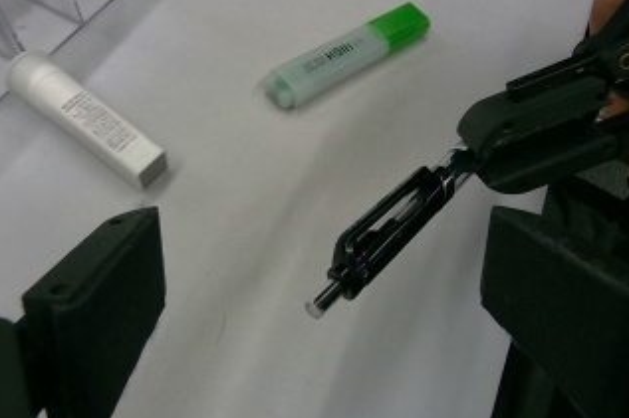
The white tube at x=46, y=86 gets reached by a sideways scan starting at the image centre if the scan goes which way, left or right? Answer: Left.
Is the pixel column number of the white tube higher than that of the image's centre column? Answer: No.
